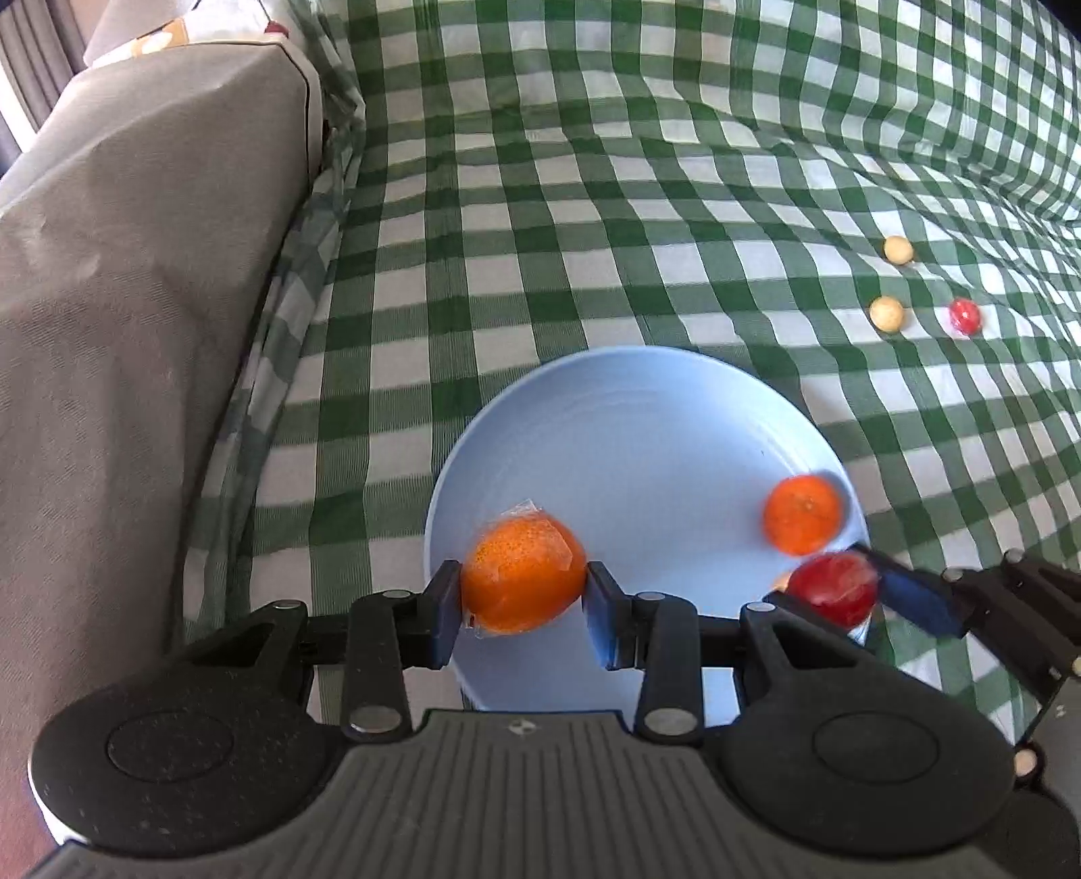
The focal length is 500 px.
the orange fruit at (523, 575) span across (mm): 36
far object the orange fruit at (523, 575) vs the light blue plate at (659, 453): light blue plate
